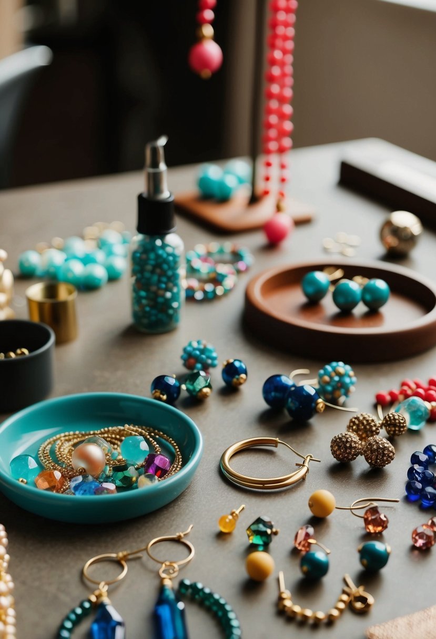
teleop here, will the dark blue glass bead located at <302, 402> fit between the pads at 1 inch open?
yes
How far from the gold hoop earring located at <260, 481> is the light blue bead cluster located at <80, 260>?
I'd say 9.1 inches.
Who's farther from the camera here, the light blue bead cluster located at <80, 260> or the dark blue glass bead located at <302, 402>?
I think the light blue bead cluster.
